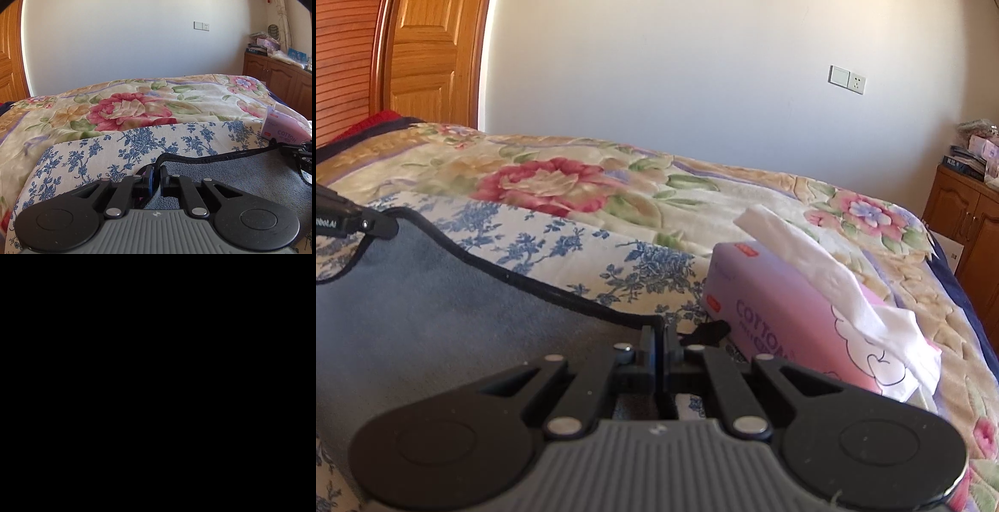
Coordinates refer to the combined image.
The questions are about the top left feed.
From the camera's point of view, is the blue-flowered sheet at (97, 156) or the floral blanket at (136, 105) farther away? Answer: The floral blanket lies farther out.
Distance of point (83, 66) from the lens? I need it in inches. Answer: Estimated at 44.7 in.
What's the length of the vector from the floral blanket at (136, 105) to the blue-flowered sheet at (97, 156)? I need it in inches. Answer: Somewhere around 9.8 in.
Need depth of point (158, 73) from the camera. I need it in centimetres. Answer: It's about 130.2 cm away.
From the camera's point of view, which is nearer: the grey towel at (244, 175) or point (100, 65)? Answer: The grey towel at (244, 175) is in front.
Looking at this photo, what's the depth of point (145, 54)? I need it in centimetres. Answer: 117.8 cm.
